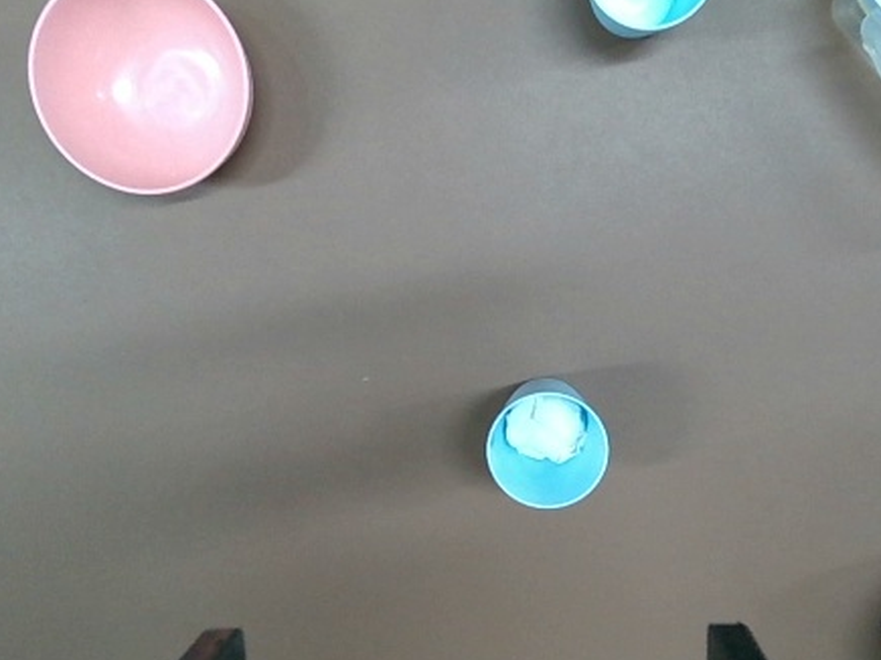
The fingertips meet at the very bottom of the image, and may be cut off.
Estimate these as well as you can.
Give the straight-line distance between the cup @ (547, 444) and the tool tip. 399 mm
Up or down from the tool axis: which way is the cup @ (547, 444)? down
